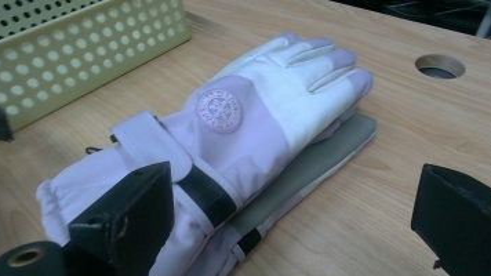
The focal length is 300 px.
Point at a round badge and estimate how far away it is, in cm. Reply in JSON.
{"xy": [219, 106], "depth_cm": 18.6}
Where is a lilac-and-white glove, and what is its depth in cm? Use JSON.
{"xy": [254, 115], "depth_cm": 19.3}
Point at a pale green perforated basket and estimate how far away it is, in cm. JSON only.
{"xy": [55, 47], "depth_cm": 29.4}
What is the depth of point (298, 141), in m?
0.186
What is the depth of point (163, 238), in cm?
8.6
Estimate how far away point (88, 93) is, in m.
0.343
